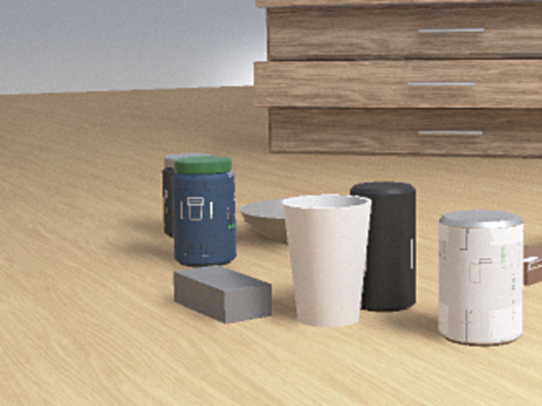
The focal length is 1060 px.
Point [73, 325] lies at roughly 102.4cm from the camera.
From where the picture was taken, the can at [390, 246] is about 103.2cm away.
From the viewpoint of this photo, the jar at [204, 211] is 125.2cm away.
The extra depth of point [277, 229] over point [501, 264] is 44.6cm.
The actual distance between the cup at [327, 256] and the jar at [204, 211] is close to 30.5cm.
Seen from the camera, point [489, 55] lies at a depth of 229.3cm.
